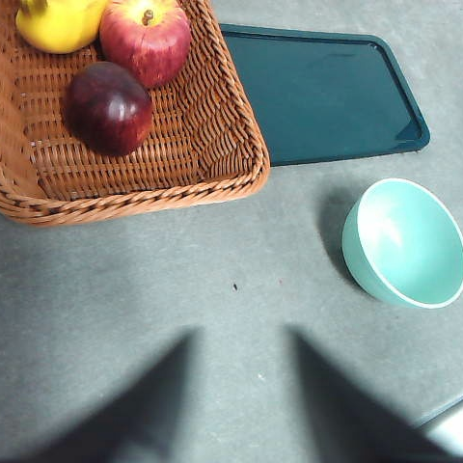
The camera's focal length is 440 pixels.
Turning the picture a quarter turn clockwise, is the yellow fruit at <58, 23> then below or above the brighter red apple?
above
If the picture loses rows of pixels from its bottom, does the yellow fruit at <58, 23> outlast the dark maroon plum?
yes
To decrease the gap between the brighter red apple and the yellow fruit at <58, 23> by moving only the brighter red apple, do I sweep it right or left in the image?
left
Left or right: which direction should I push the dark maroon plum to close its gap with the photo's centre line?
right
